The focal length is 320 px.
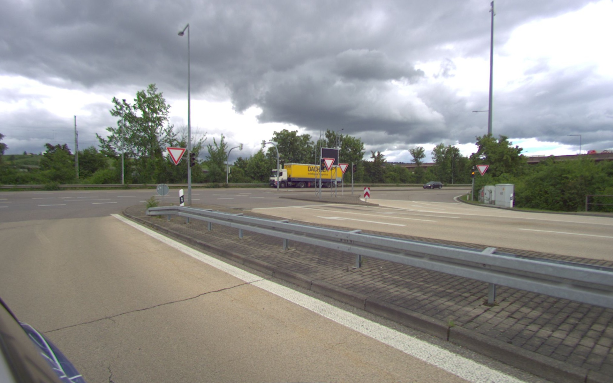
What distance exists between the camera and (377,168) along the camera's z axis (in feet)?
233

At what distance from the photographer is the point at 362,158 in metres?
68.1

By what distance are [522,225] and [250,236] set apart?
8993mm

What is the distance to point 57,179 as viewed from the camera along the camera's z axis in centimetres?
3881

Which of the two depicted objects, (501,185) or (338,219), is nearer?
(338,219)

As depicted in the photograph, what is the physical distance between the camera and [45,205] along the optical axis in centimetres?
2071

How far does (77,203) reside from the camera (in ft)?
72.9

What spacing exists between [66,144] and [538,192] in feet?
213

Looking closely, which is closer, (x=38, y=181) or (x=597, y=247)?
(x=597, y=247)

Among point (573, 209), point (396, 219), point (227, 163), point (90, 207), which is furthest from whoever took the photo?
point (227, 163)

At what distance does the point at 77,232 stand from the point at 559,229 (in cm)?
1483

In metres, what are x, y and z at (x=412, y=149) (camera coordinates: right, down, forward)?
(27.52, -9.82, 79.39)

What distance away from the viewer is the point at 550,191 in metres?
22.2

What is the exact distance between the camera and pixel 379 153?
7190cm

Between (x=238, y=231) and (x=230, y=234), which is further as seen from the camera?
(x=230, y=234)

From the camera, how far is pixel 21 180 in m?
37.0

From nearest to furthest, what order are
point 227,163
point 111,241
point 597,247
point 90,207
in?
point 597,247, point 111,241, point 90,207, point 227,163

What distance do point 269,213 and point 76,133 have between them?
140 feet

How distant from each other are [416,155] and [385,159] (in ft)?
36.1

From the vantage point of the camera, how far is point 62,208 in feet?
60.8

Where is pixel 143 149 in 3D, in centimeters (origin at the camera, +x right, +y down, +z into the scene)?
(-2297, -581, 4624)

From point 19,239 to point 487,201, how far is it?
104 feet

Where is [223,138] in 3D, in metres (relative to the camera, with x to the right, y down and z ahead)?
(-12.97, -8.42, 52.58)
